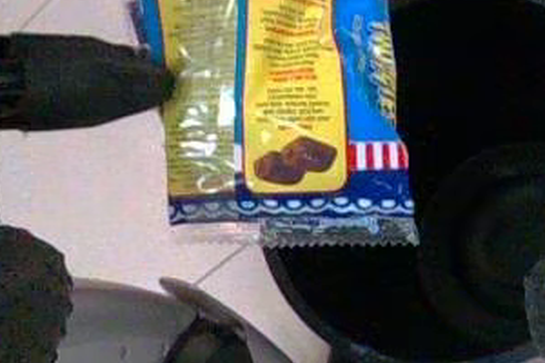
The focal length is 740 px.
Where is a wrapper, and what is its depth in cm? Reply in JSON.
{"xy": [273, 40], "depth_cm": 27.3}
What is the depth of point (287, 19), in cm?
27.4
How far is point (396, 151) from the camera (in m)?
0.28
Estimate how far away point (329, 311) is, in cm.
49.2
